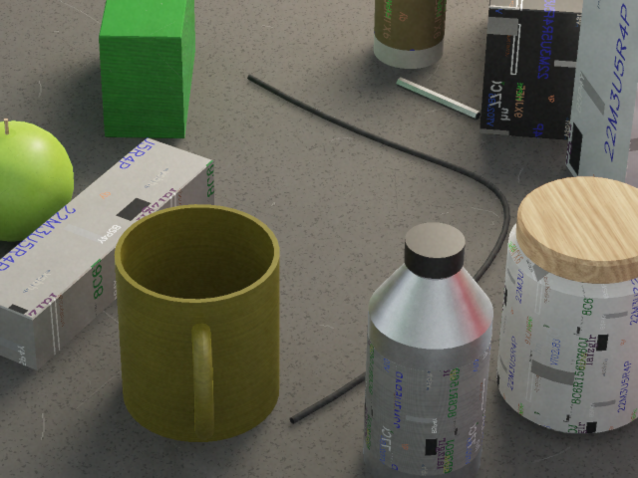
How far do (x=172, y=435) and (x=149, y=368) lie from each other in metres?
0.04

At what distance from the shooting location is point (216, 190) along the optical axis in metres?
1.25

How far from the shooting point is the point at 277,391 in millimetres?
1079

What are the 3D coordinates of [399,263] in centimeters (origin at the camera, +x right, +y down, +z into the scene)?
(4.9, 1.5, 118.8)

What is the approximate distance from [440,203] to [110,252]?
23.0cm

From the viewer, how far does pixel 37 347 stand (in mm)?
1092

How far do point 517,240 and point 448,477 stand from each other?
0.13 metres

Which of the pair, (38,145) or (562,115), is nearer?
(38,145)

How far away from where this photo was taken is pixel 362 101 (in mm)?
1339

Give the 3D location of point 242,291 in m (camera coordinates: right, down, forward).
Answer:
(-0.040, 0.027, 1.005)

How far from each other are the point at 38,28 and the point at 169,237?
1.291 feet

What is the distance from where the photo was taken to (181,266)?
108.7 centimetres

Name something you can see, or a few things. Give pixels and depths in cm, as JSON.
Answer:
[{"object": "mug", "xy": [198, 343], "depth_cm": 99.1}]

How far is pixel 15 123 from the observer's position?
3.885 feet

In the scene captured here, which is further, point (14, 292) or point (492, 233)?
point (492, 233)

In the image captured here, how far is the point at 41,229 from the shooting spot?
114.6 centimetres

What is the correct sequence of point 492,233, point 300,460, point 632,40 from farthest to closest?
point 492,233 > point 632,40 > point 300,460

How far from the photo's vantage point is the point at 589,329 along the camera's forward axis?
101.2 centimetres
